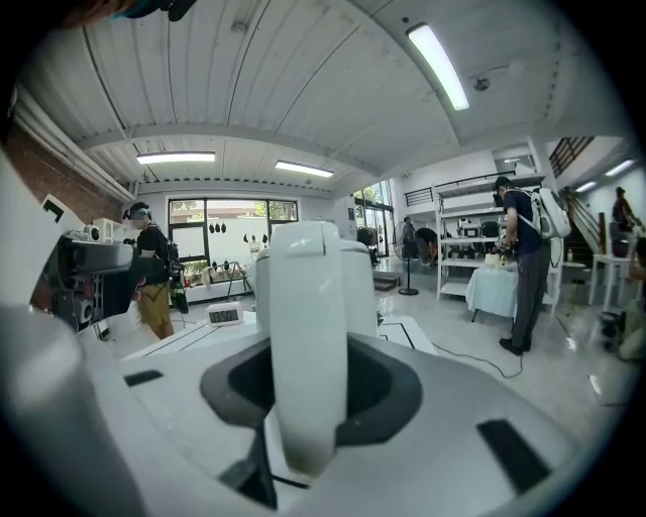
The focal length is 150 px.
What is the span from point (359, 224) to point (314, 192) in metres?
1.91

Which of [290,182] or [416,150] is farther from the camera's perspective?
[290,182]

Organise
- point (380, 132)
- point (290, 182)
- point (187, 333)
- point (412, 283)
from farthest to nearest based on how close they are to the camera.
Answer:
1. point (290, 182)
2. point (412, 283)
3. point (380, 132)
4. point (187, 333)

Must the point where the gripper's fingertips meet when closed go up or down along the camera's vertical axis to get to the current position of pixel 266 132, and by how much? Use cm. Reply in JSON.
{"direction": "up", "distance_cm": 192.0}

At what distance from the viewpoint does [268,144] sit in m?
1.95

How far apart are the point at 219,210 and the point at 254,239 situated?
1204 millimetres

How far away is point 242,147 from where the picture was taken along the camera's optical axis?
6.931ft

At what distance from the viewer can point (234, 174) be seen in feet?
9.64

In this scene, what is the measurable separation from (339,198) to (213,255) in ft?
12.85

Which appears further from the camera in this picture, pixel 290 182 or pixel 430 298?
pixel 290 182

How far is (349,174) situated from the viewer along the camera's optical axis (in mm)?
3598

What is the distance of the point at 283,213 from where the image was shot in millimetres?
4322

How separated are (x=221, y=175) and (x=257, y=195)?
1081 millimetres

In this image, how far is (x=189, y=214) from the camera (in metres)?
3.06

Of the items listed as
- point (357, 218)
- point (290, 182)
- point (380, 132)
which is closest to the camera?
point (380, 132)

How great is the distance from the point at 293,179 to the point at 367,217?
2817 mm

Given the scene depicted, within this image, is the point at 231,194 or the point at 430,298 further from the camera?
the point at 231,194

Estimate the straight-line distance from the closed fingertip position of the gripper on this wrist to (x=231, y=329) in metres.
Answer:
0.50

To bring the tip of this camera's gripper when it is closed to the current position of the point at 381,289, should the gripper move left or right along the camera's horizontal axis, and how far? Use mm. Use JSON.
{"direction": "right", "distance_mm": 1376}

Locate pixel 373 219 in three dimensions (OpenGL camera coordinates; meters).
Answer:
(2.061, 1.352, -5.119)

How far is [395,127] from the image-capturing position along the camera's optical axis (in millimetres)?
1796

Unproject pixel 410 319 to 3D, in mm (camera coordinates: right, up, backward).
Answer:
(316, -207, -443)

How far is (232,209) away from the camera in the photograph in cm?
361.4

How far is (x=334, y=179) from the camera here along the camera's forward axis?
3.85 meters

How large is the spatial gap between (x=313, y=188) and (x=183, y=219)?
11.994 ft

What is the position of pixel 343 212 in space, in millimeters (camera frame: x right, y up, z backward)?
(947, 1534, -5005)

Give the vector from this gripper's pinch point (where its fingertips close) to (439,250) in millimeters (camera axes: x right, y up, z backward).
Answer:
(2027, 165, -1982)
